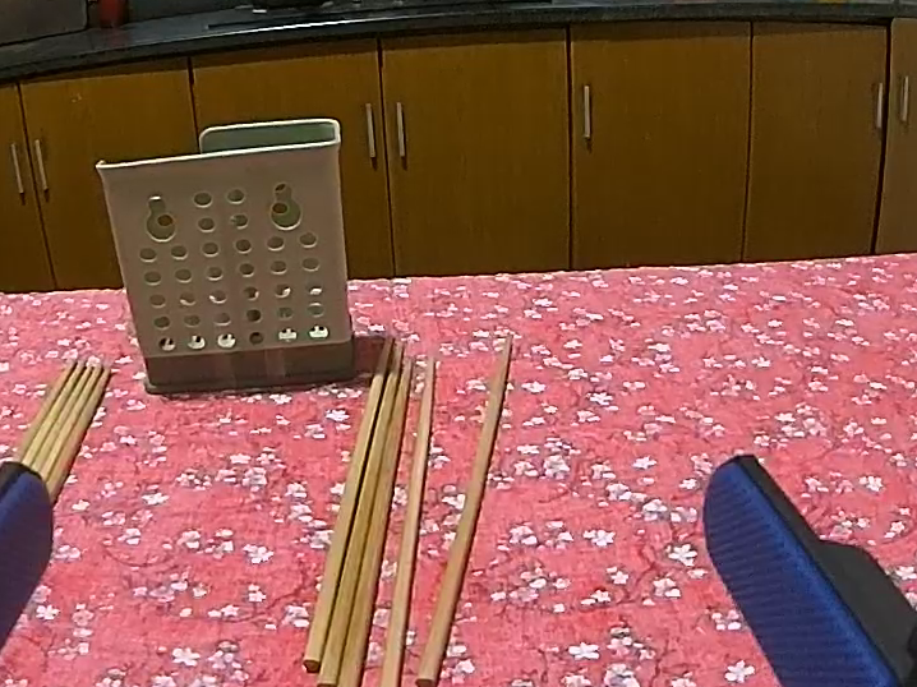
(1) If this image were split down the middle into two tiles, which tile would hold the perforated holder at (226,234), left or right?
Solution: left
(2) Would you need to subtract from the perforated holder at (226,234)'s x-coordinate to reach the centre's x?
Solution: no
